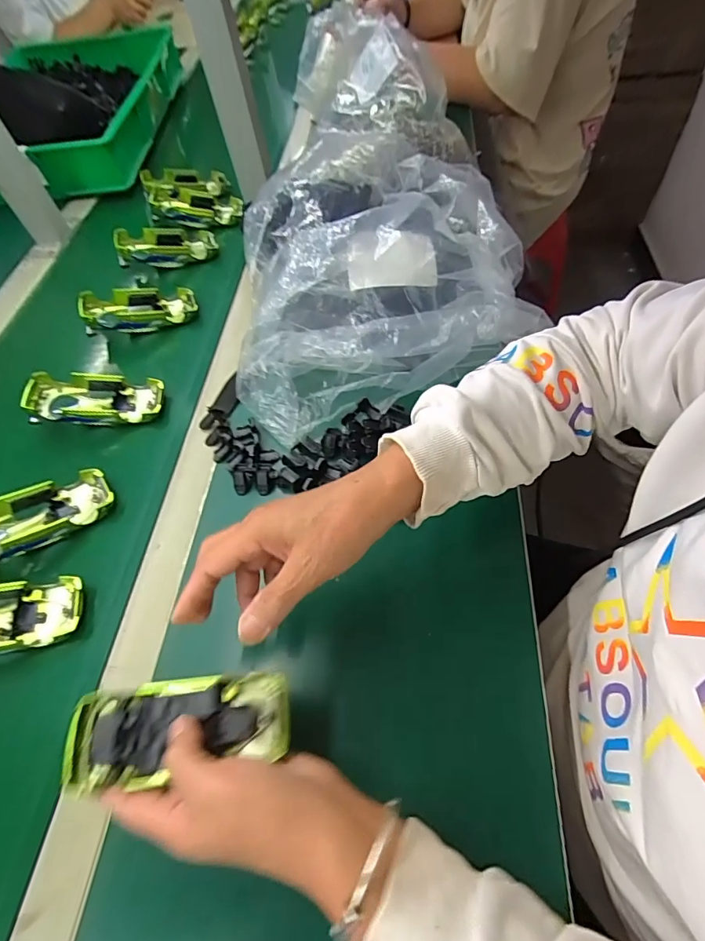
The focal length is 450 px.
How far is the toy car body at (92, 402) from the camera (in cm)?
50.1
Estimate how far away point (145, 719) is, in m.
0.28
